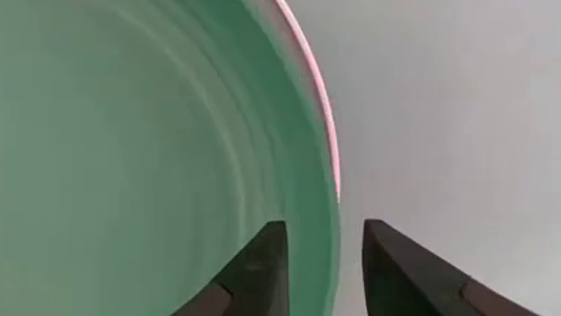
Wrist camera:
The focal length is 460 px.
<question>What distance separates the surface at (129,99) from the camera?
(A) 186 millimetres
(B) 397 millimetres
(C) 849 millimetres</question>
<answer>(A) 186 millimetres</answer>
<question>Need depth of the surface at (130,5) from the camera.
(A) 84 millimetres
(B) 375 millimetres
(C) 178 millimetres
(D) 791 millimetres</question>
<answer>(C) 178 millimetres</answer>
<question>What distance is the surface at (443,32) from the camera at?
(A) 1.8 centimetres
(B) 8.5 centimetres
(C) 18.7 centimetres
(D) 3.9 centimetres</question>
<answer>(C) 18.7 centimetres</answer>
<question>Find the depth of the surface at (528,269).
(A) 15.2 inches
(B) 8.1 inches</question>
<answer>(B) 8.1 inches</answer>
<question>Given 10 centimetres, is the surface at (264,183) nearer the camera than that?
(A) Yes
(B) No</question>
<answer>(B) No</answer>
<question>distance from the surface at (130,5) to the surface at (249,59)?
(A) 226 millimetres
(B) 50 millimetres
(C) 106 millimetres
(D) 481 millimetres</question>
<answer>(B) 50 millimetres</answer>
